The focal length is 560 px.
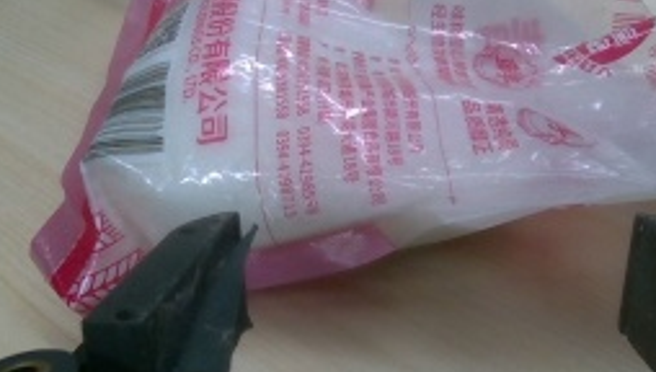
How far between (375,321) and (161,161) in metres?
0.07

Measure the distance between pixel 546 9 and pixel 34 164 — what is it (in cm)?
17.7

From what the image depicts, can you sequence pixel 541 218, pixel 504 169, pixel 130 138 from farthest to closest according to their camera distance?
pixel 541 218 → pixel 130 138 → pixel 504 169

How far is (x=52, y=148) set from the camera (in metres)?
0.21

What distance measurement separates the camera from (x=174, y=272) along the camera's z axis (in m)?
0.08

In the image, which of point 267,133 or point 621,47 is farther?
point 621,47

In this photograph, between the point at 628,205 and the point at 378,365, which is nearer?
the point at 378,365

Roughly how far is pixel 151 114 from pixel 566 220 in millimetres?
124

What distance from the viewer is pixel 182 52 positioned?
0.508 feet

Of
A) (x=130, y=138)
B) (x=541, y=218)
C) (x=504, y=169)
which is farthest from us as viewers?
(x=541, y=218)

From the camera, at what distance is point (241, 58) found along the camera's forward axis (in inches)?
5.80

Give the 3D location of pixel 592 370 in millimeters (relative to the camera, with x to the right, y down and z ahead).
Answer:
(69, 48, 138)

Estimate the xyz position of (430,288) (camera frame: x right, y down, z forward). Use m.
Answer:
(0.029, 0.029, 0.158)

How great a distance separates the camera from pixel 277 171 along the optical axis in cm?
13.3

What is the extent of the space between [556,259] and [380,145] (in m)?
0.07

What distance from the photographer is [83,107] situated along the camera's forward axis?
22.2 centimetres

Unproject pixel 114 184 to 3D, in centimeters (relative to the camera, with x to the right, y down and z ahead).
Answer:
(-5.1, 0.0, 14.2)

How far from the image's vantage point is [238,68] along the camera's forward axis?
0.14 metres

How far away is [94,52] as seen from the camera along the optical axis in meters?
0.24

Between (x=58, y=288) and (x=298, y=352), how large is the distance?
0.199 ft

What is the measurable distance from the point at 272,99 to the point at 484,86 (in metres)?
0.06

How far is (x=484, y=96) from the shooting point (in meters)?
0.14

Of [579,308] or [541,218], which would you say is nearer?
[579,308]
